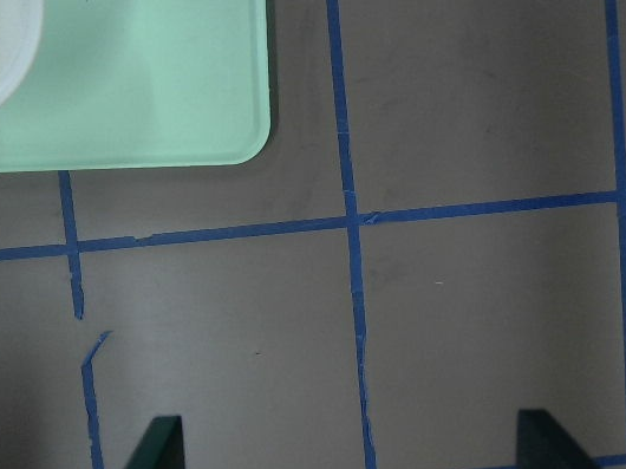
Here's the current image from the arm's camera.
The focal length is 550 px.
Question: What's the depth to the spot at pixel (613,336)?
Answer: ~19.7 in

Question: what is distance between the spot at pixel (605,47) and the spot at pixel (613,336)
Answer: ~10.1 in

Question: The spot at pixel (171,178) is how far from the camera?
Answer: ~18.7 in

